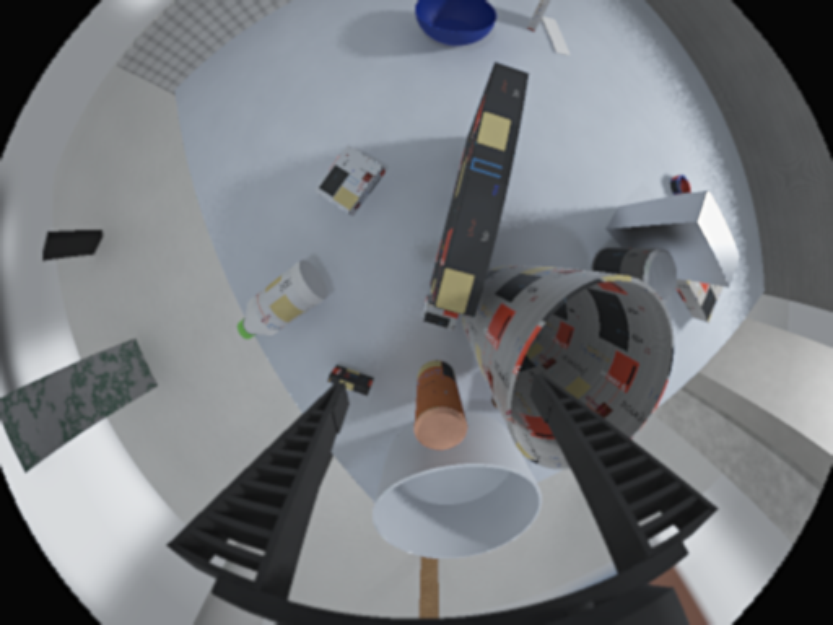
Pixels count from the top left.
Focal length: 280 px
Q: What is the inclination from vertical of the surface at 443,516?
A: ~3°
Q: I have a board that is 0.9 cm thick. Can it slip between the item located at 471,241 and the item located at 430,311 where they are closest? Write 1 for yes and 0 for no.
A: 1
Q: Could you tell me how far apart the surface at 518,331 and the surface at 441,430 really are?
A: ~15.1 cm
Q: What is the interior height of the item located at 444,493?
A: ~11.9 cm
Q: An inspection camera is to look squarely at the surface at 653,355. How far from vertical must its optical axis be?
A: ~90°
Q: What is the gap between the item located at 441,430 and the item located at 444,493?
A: ~3.0 cm
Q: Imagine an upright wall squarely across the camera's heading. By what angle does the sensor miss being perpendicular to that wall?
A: ~12°
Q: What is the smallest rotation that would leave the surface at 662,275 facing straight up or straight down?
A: ~0°
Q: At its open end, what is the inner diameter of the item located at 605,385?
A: ~12.7 cm
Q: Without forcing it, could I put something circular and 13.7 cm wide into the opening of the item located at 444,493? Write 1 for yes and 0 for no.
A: 1
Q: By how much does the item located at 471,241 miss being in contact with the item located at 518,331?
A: ~1.4 cm
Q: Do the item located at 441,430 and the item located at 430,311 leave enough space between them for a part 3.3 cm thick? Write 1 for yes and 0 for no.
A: 1
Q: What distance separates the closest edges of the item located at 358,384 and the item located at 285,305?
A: ~8.5 cm
